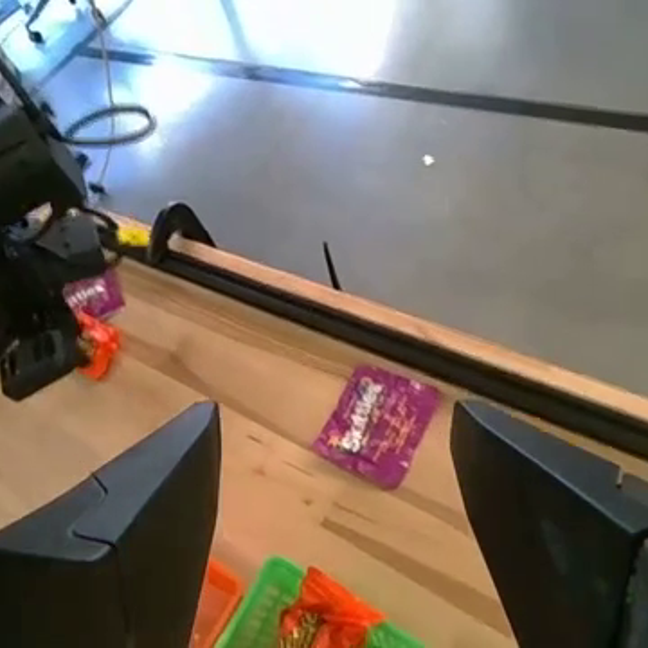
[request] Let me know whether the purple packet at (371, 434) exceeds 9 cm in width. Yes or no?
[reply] No.
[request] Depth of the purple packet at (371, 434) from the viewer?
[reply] About 44.3 cm.
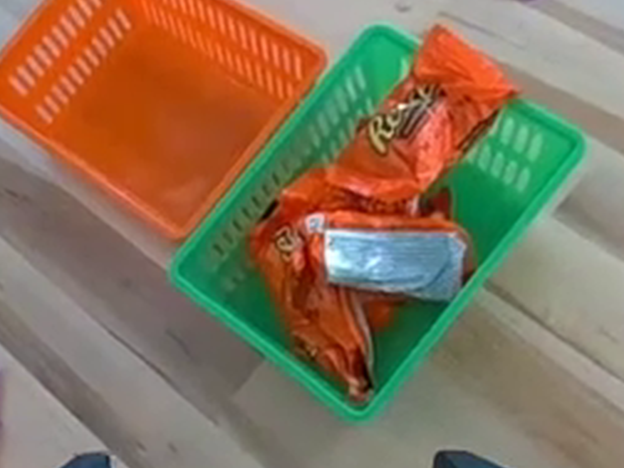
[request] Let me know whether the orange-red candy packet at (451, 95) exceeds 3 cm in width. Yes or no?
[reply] Yes.
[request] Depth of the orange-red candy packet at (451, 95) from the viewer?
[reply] About 34.1 cm.
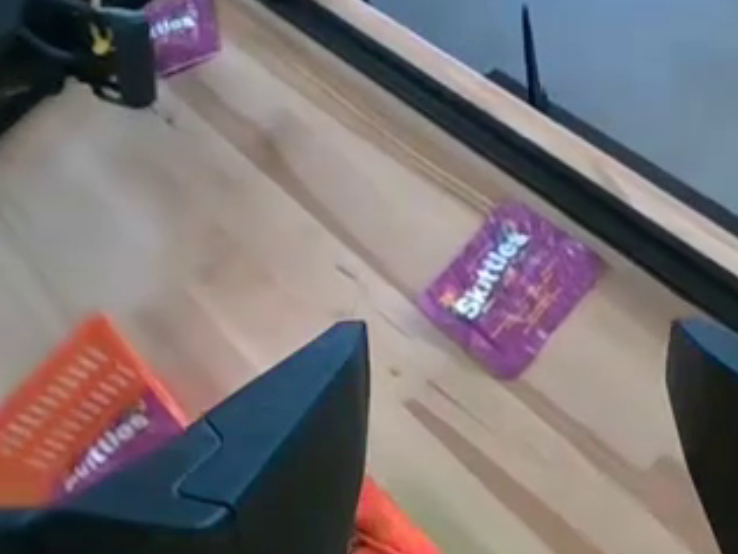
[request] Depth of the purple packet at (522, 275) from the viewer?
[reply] About 42.1 cm.
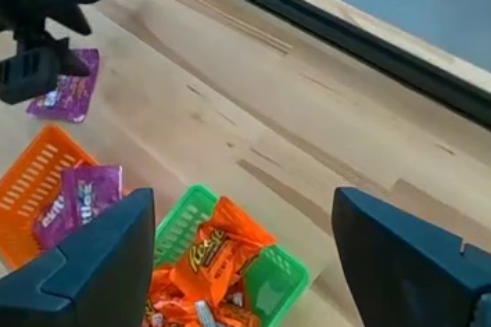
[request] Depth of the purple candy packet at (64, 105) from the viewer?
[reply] About 48.5 cm.
